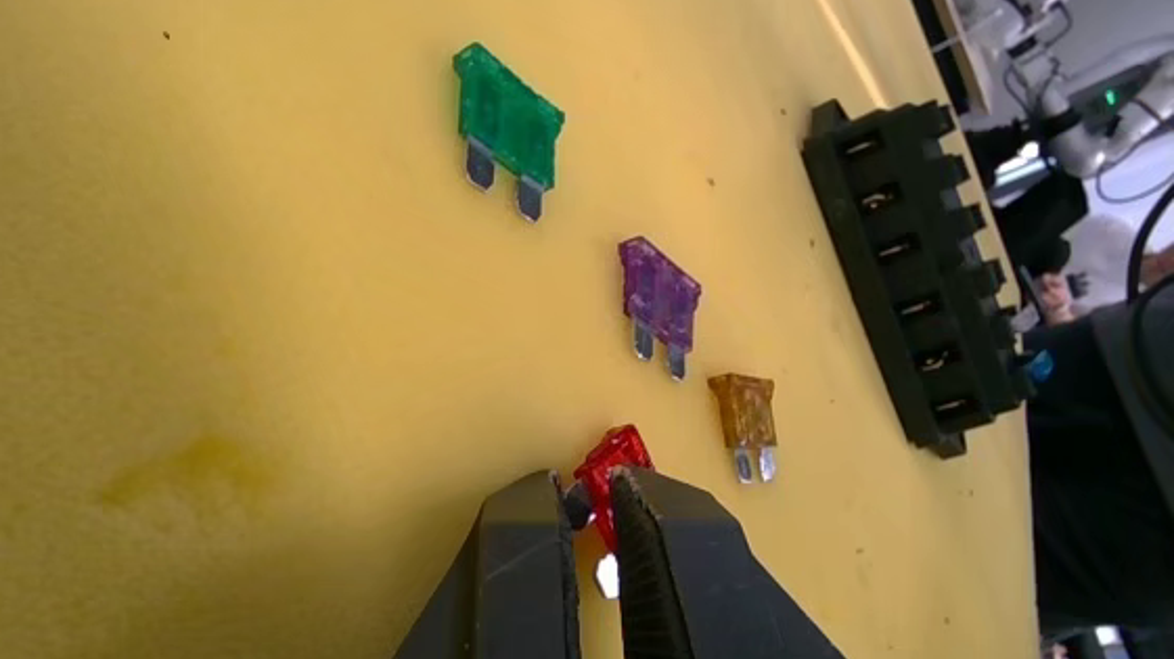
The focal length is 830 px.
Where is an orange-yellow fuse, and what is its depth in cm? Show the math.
Pixel: (739, 411)
Edges: (741, 376), (749, 482)
Size in the image = sqrt((749 - 741)**2 + (482 - 376)**2) = 106 px
Actual size ~ 2.0 cm
Depth = focal length * actual size / size in the image = 830 * 2.0 / 106 = 15.7 cm
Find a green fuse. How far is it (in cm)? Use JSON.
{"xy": [507, 120], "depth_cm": 11.8}
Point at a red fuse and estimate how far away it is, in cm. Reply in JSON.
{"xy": [616, 455], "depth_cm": 11.3}
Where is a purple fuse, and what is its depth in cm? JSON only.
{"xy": [658, 293], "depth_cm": 13.9}
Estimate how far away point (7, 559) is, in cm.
6.0
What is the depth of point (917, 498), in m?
0.234
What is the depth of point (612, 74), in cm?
15.7
